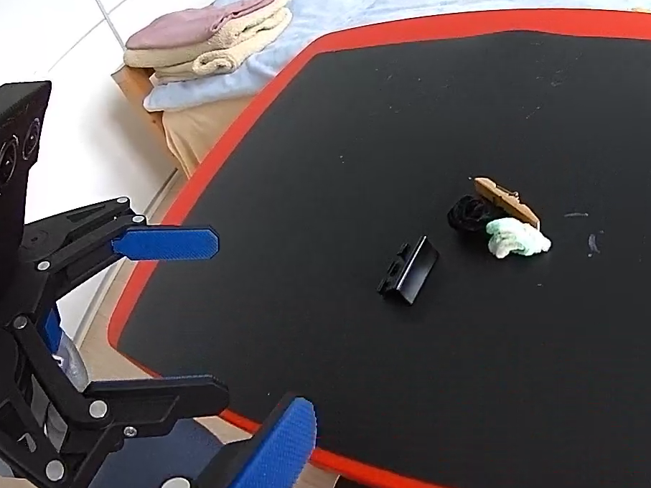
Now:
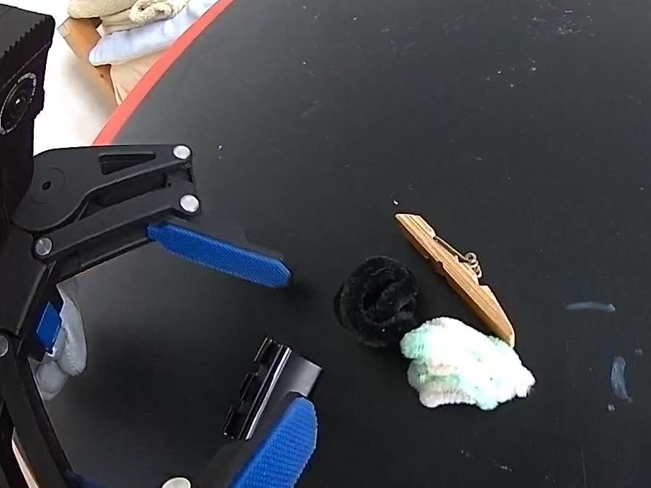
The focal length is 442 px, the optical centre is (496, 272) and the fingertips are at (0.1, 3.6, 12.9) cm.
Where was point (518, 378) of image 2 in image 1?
[544, 241]
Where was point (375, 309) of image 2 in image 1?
[471, 214]
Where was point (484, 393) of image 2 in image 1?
[529, 245]
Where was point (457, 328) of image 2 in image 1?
[512, 220]
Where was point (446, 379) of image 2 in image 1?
[510, 239]
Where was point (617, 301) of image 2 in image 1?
[589, 211]
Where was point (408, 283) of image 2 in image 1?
[485, 204]
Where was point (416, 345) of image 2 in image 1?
[493, 227]
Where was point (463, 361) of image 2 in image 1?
[517, 231]
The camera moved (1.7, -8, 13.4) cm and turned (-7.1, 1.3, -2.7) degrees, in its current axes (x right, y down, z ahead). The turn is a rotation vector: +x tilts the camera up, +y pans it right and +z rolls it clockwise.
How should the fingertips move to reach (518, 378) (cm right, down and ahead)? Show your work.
In image 1: (544, 241)
Lens distortion: small
Corrected for the turn = (544, 241) rotated by (7.1, -1.3, 2.7) degrees = (537, 187)
Disparity in y = 187 − 378 = -191 px
Pixels from centre = 187 − 272 = -85 px
Depth = (focal length × move down − pixels from centre × move ahead) / disparity = (442 × (-8) − (-85) × 13.4) / (-191) = (-3536 − (-1139)) / (-191) = -2397 / (-191) = 12.5 cm
Right of the camera = (x − centre x) × depth / focal length = (518 − 496) × 12.5 / 442 = 0.6 cm
Down from the camera = (y − centre y) × depth / focal length = (378 − 272) × 12.5 / 442 = 3.0 cm
Offset = (right, down, depth) − fingertips = (0.6, 3.0, 12.5) − (0.1, 3.6, 12.9) = (0.5, -0.6, -0.4) cm
Between the fingers? yes
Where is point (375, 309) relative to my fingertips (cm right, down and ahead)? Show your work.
In image 1: (471, 214)
Lens distortion: small
Corrected for the turn = (471, 214) rotated by (7.1, -1.3, 2.7) degrees = (464, 156)
Disparity in y = 156 − 309 = -153 px
Pixels from centre = 156 − 272 = -116 px
Depth = (focal length × move down − pixels from centre × move ahead) / disparity = (442 × (-8) − (-116) × 13.4) / (-153) = (-3536 − (-1554.4)) / (-153) = -1981.6 / (-153) = 13.0 cm
Right of the camera = (x − centre x) × depth / focal length = (375 − 496) × 13.0 / 442 = -3.6 cm
Down from the camera = (y − centre y) × depth / focal length = (309 − 272) × 13.0 / 442 = 1.1 cm
Offset = (right, down, depth) − fingertips = (-3.6, 1.1, 13.0) − (0.1, 3.6, 12.9) = (-3.7, -2.5, 0.1) cm
Between the fingers? no
